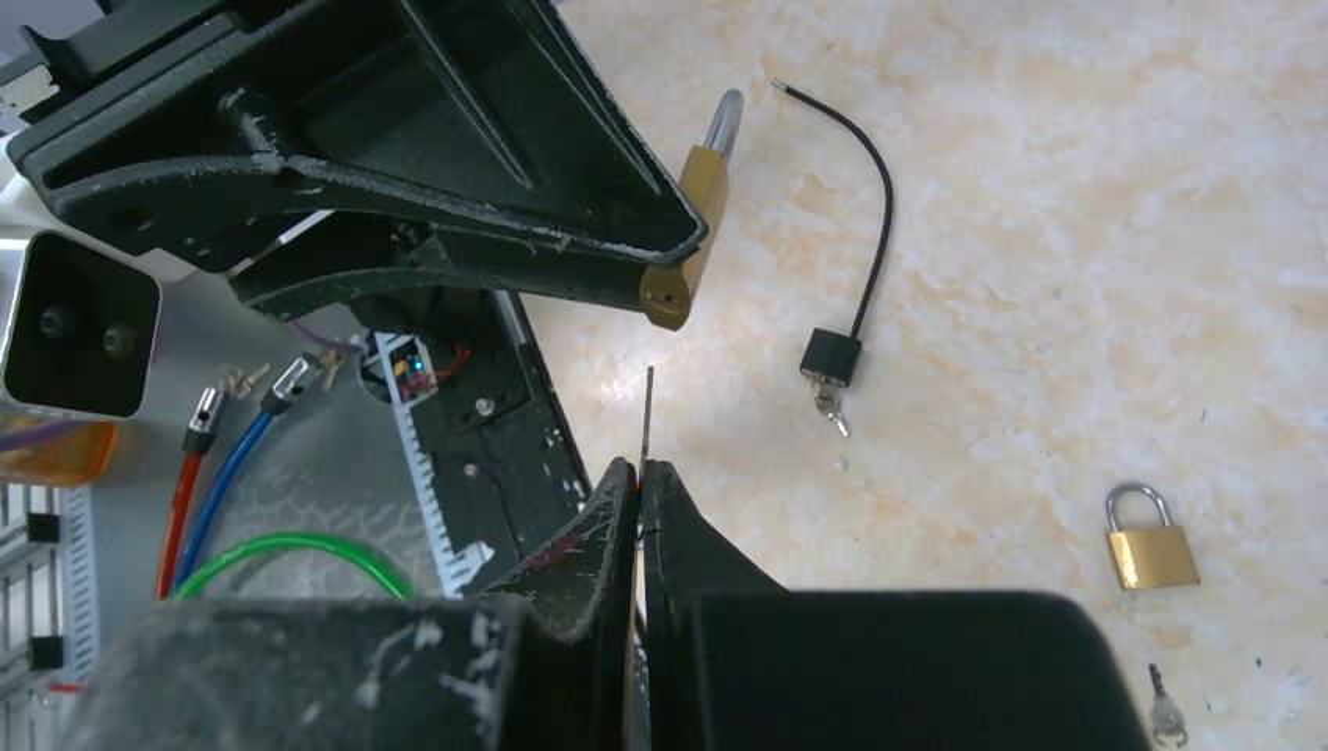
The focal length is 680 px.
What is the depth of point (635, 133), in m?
0.140
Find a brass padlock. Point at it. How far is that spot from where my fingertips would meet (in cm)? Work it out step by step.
Where the fingertips would meet: at (646, 474), depth ≈ 14.9 cm
Brass padlock: at (1154, 559), depth ≈ 36.6 cm
Ahead = object depth - fingertip depth = 36.6 - 14.9 = 21.7 cm
Right of the fingertips ≈ 27.2 cm
Down from the fingertips ≈ 7.8 cm
Total distance = √(ahead² + right² + down²) = √(21.7² + 27.2² + 7.8²) = 35.7 cm
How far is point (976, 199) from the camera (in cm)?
46.5
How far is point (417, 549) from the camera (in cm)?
51.8
